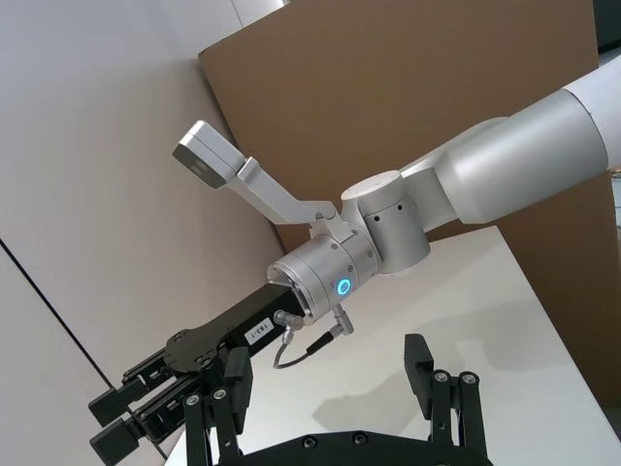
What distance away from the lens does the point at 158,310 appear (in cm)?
54.6

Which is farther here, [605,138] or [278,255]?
[278,255]

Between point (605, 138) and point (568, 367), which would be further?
point (568, 367)

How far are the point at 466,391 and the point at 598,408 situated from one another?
291 millimetres

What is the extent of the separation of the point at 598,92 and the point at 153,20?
2.364 ft

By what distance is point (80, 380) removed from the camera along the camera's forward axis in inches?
16.45

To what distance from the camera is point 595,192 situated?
2.316ft

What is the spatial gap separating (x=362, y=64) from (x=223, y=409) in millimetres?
685

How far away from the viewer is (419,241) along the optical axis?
0.33 m

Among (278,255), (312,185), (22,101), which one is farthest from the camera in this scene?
(278,255)

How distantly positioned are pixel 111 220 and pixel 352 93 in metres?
0.48

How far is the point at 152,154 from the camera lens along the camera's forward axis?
2.027 feet

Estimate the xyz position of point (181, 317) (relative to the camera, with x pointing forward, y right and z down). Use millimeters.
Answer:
(585, -200, 139)

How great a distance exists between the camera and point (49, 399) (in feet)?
1.26

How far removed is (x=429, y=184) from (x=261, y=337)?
190 mm

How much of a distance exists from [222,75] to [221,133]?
0.12 metres

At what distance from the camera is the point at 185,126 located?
28.37 inches

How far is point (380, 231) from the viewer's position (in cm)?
31.8

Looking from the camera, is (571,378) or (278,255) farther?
(278,255)

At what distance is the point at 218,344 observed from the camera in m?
0.24

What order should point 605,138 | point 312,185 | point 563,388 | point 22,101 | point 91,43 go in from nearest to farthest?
point 605,138
point 563,388
point 22,101
point 91,43
point 312,185

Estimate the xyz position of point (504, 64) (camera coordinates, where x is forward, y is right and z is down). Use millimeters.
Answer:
(653, 331, -280)

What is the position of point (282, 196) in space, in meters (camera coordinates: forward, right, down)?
(0.284, -0.022, -0.023)
